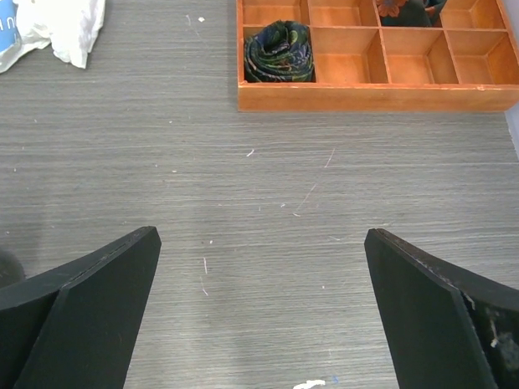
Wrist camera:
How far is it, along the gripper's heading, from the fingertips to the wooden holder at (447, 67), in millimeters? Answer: 318
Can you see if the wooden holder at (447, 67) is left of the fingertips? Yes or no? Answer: no
